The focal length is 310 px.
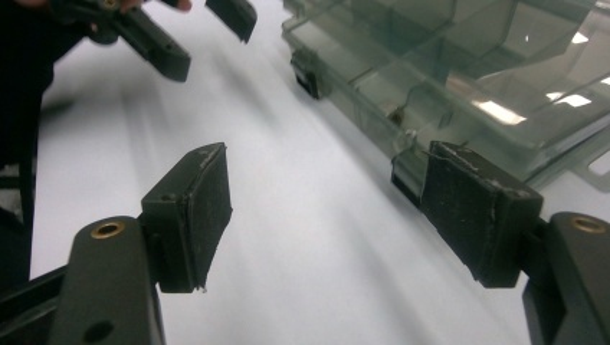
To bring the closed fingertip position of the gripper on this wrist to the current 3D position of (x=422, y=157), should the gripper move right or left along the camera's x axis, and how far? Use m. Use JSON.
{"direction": "right", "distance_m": 0.049}

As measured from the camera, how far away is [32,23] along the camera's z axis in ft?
0.81

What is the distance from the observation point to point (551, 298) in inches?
2.56

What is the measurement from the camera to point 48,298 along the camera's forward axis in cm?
6.4

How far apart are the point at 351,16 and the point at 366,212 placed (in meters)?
0.17

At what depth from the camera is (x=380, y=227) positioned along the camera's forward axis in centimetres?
17.5

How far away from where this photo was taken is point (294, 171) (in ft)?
0.69

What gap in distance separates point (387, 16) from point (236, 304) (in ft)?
0.69

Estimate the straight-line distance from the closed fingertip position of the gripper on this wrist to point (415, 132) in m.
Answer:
0.07

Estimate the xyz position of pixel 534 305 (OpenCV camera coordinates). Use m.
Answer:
(0.051, 0.030, 0.069)

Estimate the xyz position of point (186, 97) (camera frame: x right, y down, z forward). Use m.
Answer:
(-0.108, -0.069, 0.286)

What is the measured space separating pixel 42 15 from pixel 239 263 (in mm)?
253

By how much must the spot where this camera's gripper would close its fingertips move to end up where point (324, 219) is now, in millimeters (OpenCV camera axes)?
(3, 21, 74)

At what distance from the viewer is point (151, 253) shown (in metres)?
0.07

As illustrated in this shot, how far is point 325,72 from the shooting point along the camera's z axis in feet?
0.66

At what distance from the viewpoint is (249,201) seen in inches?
8.08

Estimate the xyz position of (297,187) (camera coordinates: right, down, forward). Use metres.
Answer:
(-0.005, 0.010, 0.203)

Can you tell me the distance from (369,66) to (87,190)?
24.5 centimetres

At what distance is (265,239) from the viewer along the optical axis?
188 millimetres

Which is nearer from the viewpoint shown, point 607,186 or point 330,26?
point 607,186

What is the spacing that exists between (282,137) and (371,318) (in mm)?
134

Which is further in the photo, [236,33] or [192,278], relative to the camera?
[236,33]

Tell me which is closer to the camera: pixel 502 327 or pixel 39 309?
pixel 39 309

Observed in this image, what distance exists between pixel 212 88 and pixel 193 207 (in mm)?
234

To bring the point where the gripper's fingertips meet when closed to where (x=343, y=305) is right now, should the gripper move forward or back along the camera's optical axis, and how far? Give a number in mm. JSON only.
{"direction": "forward", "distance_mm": 45}

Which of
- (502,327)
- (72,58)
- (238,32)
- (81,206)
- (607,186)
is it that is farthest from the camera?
(72,58)

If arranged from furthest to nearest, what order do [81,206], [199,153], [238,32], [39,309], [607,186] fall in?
[81,206] → [238,32] → [607,186] → [199,153] → [39,309]
